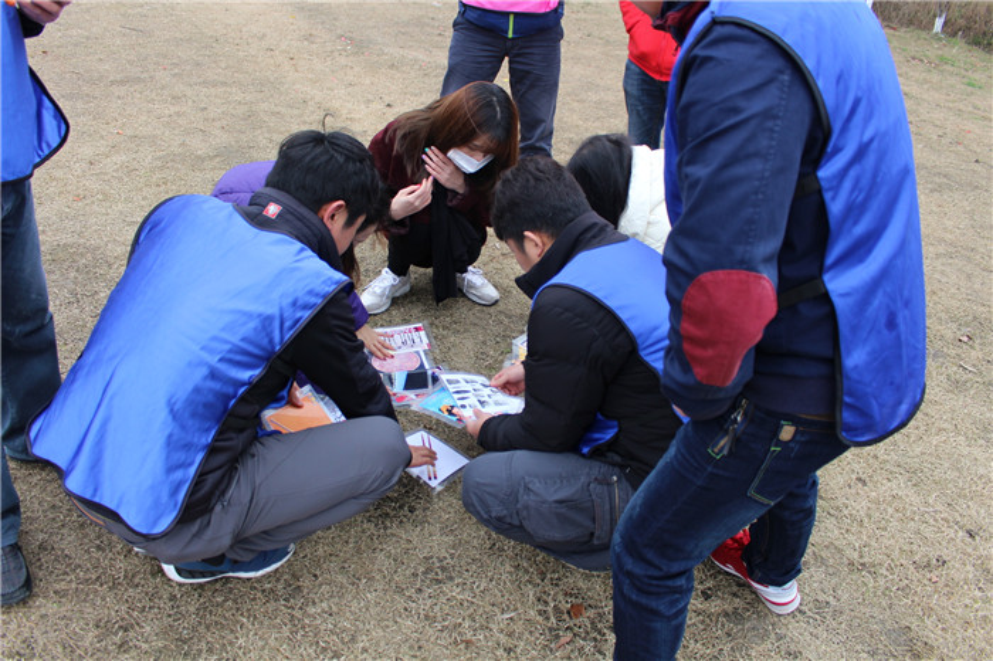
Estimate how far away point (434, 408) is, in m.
2.51
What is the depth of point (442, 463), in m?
2.32
